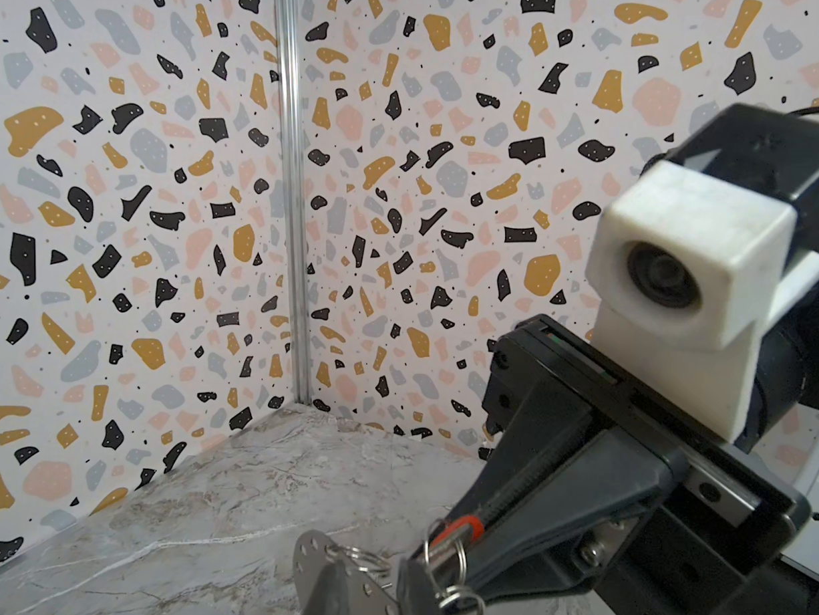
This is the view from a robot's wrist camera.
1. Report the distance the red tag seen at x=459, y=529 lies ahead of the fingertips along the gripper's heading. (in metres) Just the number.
0.032
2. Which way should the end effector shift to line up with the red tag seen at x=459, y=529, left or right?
right
